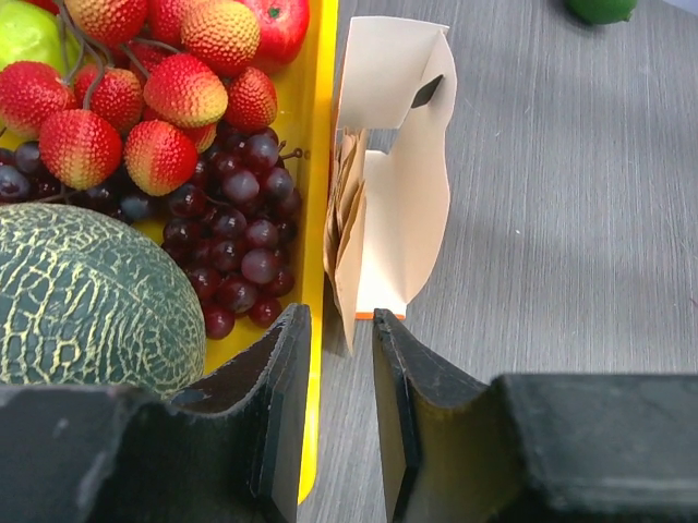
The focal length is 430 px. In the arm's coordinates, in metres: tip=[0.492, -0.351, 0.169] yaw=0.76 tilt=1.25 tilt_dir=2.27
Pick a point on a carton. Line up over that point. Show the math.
Carton: at (388, 196)
Spot straight below the gripper: (302, 368)
Error right in the image ≈ 0.062 m
Error up in the image ≈ 0.132 m
Image right, in the arm's axes = (cos(yaw), sin(yaw)) = (cos(0.76), sin(0.76)) = (0.725, 0.689)
Image up, in the arm's axes = (-sin(yaw), cos(yaw)) = (-0.689, 0.725)
Move = error right * image right + error up * image up = 0.062 * (0.725, 0.689) + 0.132 * (-0.689, 0.725) = (-0.046, 0.138) m
Target = tip + move = (0.492, -0.351) + (-0.046, 0.138) = (0.446, -0.213) m
Length of the move = sqrt((-0.046)^2 + 0.138^2) = 0.145 m
Lined up before the move (within 0.02 m)? 0.145 >= 0.02, so no
